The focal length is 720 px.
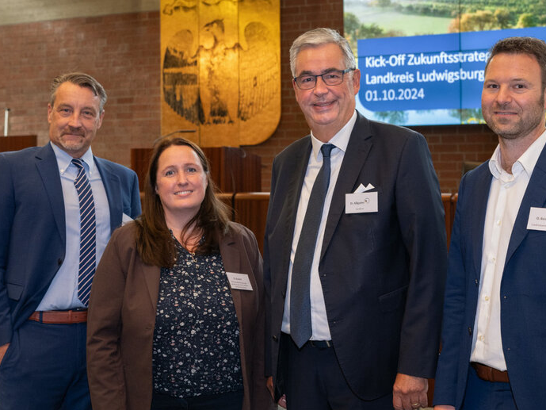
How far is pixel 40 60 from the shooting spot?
9.83m

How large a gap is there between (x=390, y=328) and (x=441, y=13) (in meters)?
5.94

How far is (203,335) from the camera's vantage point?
2055mm

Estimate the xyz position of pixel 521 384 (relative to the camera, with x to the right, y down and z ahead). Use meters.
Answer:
(0.55, 0.40, 1.57)

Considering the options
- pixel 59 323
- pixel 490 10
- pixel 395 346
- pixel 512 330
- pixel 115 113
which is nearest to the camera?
pixel 512 330

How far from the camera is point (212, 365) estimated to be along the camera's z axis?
2046mm

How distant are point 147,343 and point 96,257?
50cm

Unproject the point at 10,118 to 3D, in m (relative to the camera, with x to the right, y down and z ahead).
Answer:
(-3.57, -1.18, 10.00)

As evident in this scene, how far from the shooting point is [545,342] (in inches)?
61.4

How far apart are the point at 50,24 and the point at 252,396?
28.6 feet

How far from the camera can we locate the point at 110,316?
81.1 inches

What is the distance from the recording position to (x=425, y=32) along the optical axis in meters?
7.26

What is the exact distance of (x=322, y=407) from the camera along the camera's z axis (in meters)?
1.88

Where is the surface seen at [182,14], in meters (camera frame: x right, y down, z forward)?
(-1.06, -2.24, 8.54)

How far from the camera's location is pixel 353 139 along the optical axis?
6.43 ft

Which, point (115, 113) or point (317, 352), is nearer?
point (317, 352)

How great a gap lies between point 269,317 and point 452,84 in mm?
5619

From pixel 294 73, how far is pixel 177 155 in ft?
1.45

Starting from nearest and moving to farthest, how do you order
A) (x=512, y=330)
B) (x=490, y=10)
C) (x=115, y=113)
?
(x=512, y=330)
(x=490, y=10)
(x=115, y=113)

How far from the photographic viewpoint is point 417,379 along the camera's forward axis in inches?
70.3

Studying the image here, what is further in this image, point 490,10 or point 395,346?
point 490,10

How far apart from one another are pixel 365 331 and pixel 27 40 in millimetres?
9246
